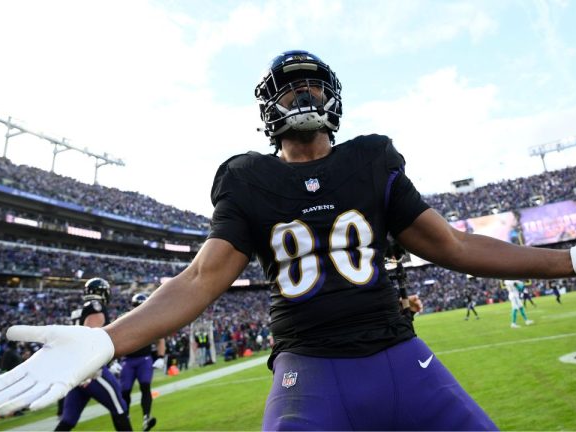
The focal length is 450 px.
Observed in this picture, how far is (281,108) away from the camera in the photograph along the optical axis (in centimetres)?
239

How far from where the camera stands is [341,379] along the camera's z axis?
71.0 inches

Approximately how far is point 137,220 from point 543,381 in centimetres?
5082

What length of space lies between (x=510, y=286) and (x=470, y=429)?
15.1 meters

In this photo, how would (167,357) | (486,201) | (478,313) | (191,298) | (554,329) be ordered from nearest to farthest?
(191,298) → (554,329) → (167,357) → (478,313) → (486,201)

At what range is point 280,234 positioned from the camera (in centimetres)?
208

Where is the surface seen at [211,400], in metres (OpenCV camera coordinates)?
(-1.75, 4.26, 10.48)

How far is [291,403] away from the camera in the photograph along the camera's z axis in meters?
1.76

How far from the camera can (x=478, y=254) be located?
2.28 m

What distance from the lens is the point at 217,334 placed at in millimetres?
34296

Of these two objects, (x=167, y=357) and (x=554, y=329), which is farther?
(x=167, y=357)

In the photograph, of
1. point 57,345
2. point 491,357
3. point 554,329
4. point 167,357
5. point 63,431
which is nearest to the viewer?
point 57,345

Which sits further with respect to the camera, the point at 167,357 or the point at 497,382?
the point at 167,357

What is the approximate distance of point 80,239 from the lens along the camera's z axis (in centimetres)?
4724

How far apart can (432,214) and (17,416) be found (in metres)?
15.2

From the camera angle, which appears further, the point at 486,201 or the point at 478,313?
the point at 486,201

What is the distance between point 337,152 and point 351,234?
0.49 meters

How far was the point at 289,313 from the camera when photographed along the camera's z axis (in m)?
2.02

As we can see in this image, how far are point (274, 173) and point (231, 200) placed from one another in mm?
252

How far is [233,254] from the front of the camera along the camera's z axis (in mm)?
2141

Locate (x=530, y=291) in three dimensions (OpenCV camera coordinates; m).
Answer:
(21.30, 6.63, 37.61)

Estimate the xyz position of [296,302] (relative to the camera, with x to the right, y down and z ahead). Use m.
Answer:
(0.04, 0.39, 1.99)

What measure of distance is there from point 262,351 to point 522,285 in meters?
14.9
